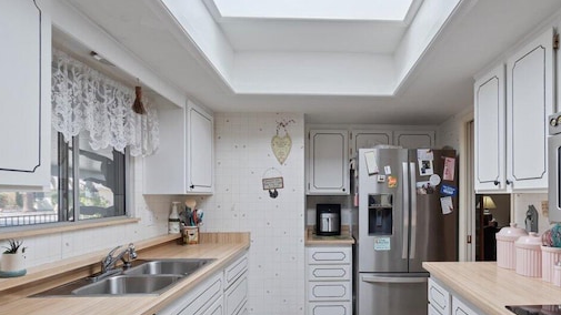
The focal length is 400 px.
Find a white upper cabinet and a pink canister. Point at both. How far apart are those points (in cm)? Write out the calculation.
White upper cabinet: pixel (529, 113), depth ≈ 173.9 cm
Pink canister: pixel (508, 245), depth ≈ 200.7 cm
Difference across the image ≈ 60.5 cm
Depth difference = 200.7 − 173.9 = 26.8 cm
Distance = √(difference across the image² + depth difference²) = √(60.5² + 26.8²) = 66.2 cm
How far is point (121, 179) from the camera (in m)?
2.435
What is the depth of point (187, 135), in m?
2.602
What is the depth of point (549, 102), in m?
1.616
